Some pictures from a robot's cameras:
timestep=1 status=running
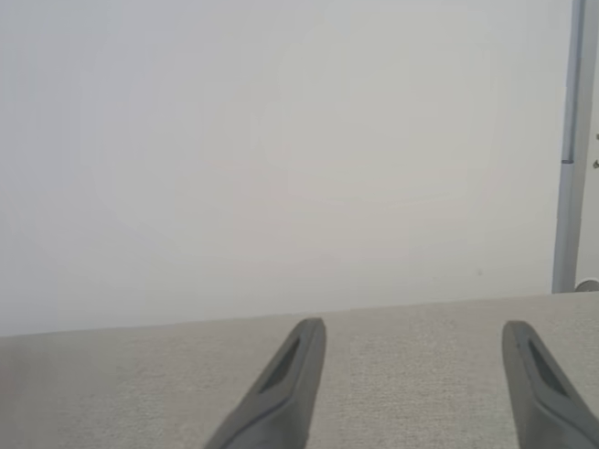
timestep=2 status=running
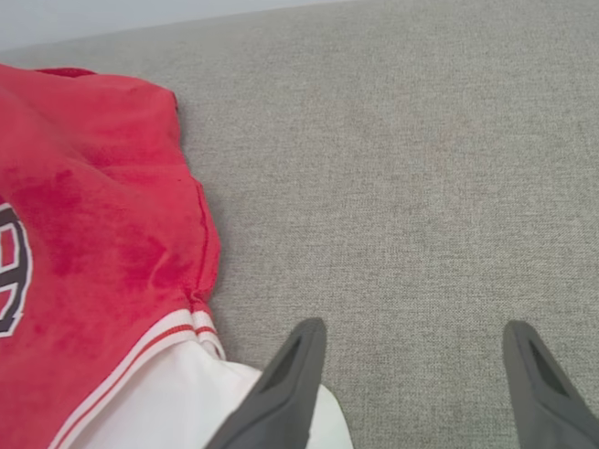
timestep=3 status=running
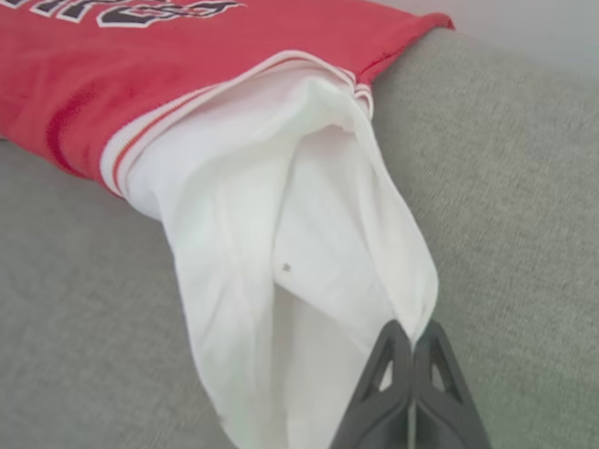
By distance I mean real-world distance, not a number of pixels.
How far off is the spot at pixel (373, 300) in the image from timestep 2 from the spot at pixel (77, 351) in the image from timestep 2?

12.5 centimetres

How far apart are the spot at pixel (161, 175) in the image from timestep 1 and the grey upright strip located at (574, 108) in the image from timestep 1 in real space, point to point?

53.5 centimetres

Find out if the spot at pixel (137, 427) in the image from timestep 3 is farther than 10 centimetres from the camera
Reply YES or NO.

YES

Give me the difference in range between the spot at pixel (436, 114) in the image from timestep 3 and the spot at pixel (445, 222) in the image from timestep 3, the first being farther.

3.5 centimetres

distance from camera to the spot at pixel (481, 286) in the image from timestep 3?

17.6 centimetres

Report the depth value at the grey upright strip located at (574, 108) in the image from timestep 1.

54.3 centimetres

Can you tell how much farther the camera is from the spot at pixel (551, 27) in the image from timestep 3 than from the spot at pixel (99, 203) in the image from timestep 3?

13.8 centimetres

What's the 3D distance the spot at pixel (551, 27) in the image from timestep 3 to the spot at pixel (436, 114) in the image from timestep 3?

22.4 centimetres

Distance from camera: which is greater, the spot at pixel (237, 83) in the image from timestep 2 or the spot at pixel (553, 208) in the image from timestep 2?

the spot at pixel (237, 83) in the image from timestep 2

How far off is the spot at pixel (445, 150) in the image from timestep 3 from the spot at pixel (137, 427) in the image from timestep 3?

17.1 centimetres

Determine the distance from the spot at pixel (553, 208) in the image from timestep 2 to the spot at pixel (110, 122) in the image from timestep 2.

22.9 centimetres

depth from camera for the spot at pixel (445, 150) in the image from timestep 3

21.5 centimetres

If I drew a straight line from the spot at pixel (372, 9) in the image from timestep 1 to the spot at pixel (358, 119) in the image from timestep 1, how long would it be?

12.1 centimetres

